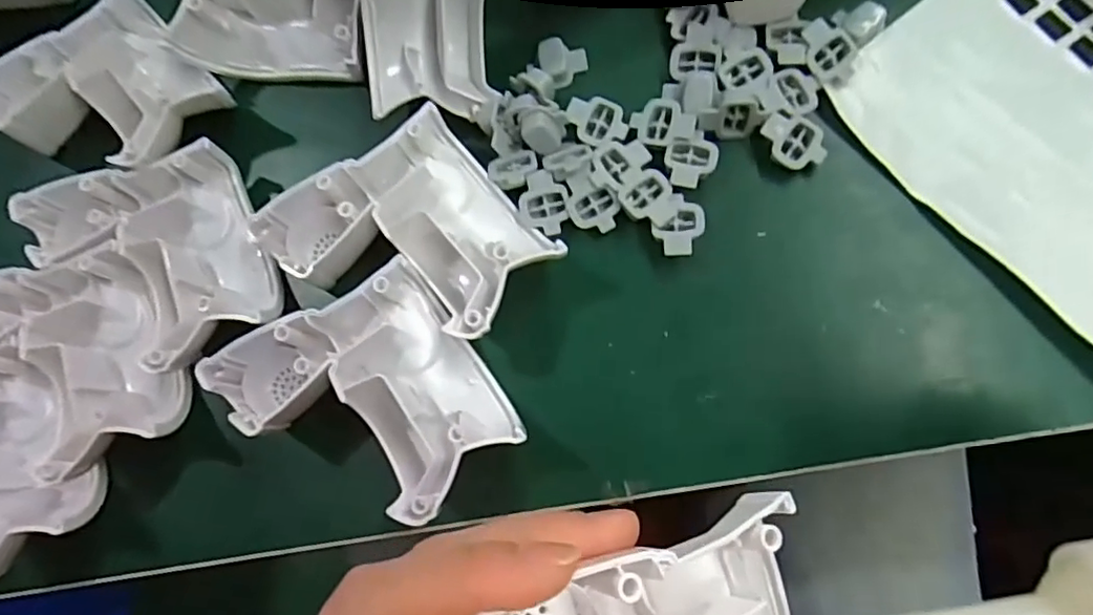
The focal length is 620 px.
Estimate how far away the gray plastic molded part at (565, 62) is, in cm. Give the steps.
Endpoints: (556, 36), (556, 88)
Real size ≈ 2.4 cm
Size in the image = 88 - 36 = 52 px
Distance = focal length * real size / size in the image = 620 * 2.4 / 52 = 28.6 cm
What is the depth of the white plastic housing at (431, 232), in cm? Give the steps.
Endpoints: (328, 167), (486, 333)
Real size ≈ 9.4 cm
Size in the image = sqrt((486 - 328)^2 + (333 - 167)^2) = 229 px
Distance = focal length * real size / size in the image = 620 * 9.4 / 229 = 25.4 cm
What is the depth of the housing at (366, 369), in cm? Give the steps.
Endpoints: (283, 317), (431, 521)
Real size ≈ 10.0 cm
Size in the image = sqrt((431 - 283)^2 + (521 - 317)^2) = 252 px
Distance = focal length * real size / size in the image = 620 * 10.0 / 252 = 24.6 cm
